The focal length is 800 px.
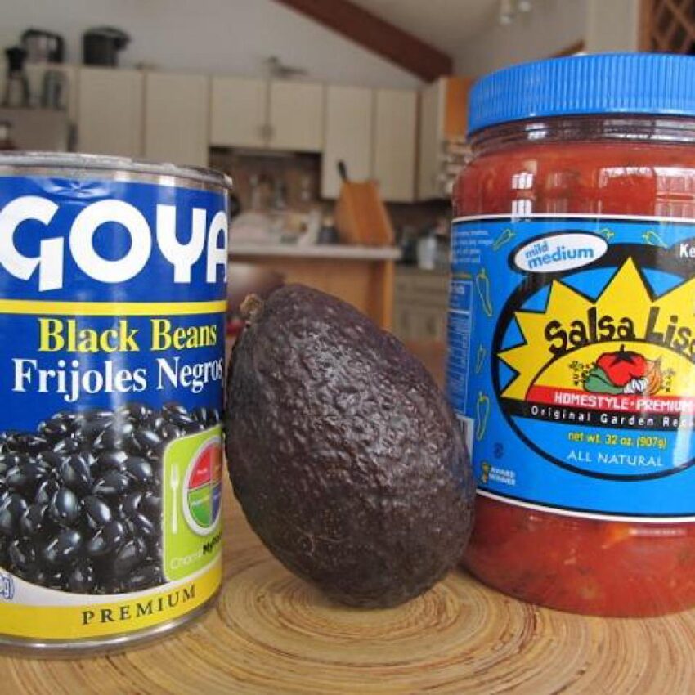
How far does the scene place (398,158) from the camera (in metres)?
5.12

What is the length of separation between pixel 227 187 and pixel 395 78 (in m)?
5.17

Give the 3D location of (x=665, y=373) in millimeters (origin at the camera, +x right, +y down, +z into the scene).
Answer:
(160, 13, 400)

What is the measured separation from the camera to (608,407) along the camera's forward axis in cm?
40

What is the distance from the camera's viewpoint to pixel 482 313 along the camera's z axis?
1.46ft

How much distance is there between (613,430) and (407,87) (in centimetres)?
520

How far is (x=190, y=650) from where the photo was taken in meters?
0.37

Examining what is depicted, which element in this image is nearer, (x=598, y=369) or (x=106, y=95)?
(x=598, y=369)

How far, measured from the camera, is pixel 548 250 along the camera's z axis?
409 mm

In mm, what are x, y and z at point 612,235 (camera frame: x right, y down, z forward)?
(132, -55, 396)

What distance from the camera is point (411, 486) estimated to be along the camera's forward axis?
0.38 meters

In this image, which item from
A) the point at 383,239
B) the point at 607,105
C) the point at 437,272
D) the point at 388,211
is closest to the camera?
the point at 607,105

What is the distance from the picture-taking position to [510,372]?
427 millimetres

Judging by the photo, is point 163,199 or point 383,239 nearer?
point 163,199

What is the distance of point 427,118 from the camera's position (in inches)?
195

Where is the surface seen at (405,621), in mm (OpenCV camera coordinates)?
(30, 141, 410)

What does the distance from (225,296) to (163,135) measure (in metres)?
4.76

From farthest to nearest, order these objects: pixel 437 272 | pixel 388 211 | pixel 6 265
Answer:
pixel 388 211 > pixel 437 272 > pixel 6 265

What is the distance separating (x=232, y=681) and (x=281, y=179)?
17.0 feet

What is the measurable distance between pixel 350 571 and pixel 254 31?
17.0ft

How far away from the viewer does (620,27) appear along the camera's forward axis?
10.3 feet

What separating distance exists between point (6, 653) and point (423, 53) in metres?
5.36

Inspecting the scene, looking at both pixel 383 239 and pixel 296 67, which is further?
pixel 296 67
